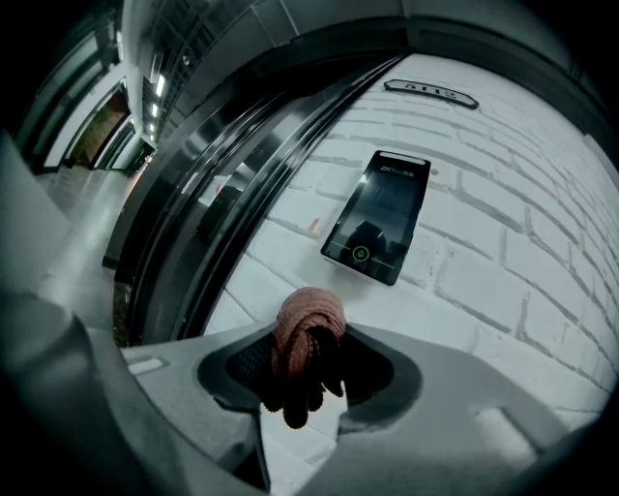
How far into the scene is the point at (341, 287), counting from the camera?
Approximately 14.5 cm
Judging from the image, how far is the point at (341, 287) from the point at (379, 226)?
Approximately 7.0 cm
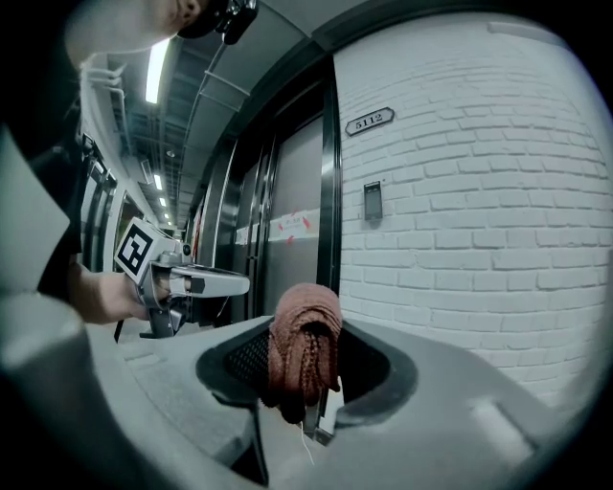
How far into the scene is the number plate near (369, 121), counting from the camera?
Approximately 57.0 cm
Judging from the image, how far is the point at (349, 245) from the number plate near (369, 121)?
Approximately 64.8 cm
